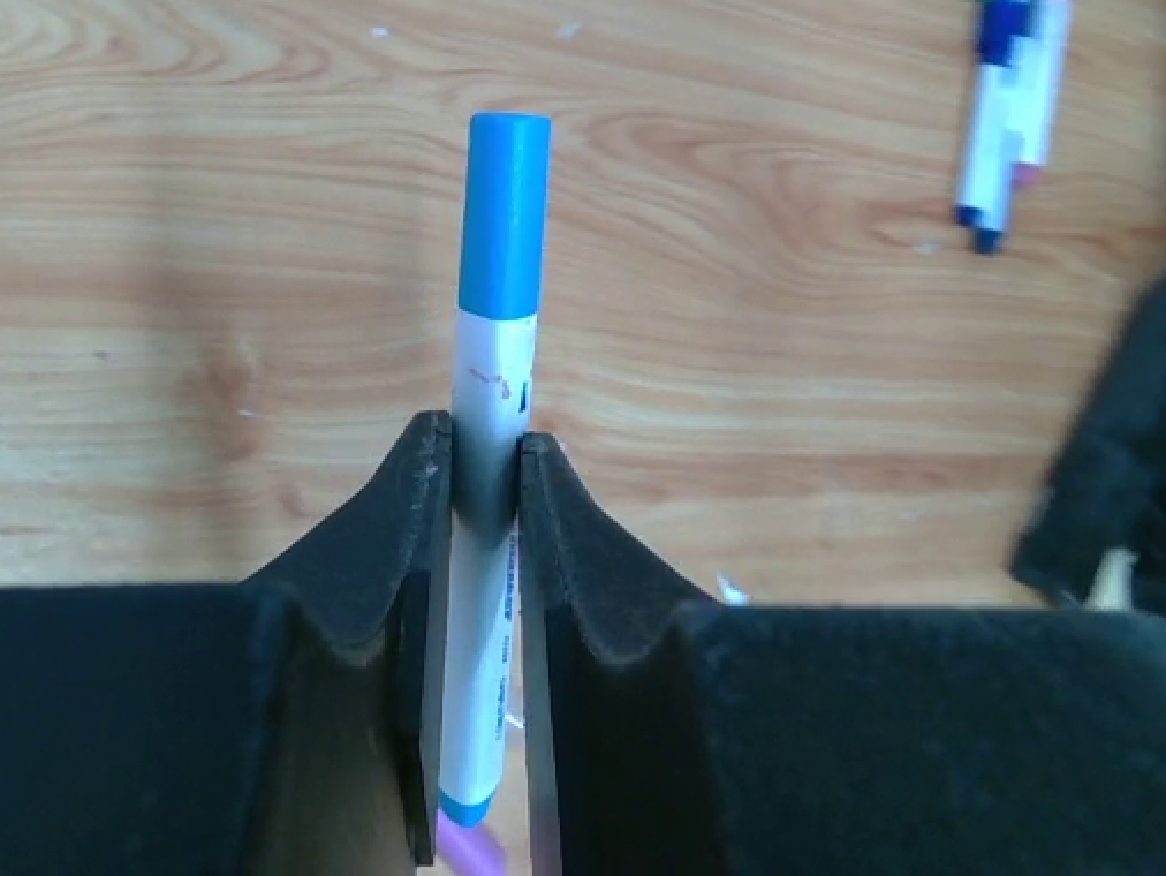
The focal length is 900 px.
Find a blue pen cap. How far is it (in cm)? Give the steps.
Pixel: (505, 208)
Opposite edges: (496, 319), (512, 114)
Apparent size = √((512 − 496)² + (319 − 114)²) = 206 px
True size ≈ 3.0 cm
Distance = focal length × true size / apparent size = 900 × 3.0 / 206 = 13.1 cm
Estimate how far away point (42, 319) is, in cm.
22.0
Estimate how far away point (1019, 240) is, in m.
0.368
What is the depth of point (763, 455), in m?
0.299
